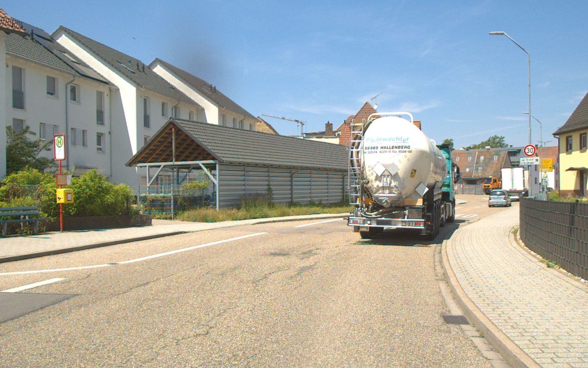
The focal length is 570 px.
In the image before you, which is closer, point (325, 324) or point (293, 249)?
point (325, 324)

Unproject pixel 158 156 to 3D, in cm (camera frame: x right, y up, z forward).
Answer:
(-753, 146, 3192)

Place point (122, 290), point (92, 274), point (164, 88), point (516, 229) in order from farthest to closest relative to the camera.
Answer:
point (164, 88)
point (516, 229)
point (92, 274)
point (122, 290)

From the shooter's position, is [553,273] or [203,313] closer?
[203,313]

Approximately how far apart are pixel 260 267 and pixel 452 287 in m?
4.01

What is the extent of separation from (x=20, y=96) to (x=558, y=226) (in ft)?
97.5

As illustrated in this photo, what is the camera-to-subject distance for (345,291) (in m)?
8.99

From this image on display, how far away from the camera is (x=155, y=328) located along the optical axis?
6.53 metres

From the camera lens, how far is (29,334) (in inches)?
240

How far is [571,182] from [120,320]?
58.1 metres

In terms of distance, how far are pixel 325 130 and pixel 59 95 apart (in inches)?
1905

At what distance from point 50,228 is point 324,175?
77.3 feet

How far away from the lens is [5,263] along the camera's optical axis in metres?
11.9

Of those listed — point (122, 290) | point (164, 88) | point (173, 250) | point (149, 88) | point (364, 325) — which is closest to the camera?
point (364, 325)

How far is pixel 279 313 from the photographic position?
7384 mm

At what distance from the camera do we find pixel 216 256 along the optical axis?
13.7 m

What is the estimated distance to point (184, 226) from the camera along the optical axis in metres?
22.7

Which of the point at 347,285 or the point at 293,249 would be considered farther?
the point at 293,249

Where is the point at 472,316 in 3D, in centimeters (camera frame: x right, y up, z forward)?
(227, -160, 720)

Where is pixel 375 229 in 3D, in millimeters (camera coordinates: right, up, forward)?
(2917, -1554, 20490)

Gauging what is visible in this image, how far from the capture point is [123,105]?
1605 inches

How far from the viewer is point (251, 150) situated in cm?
3236

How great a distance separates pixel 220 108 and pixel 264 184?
67.9 feet
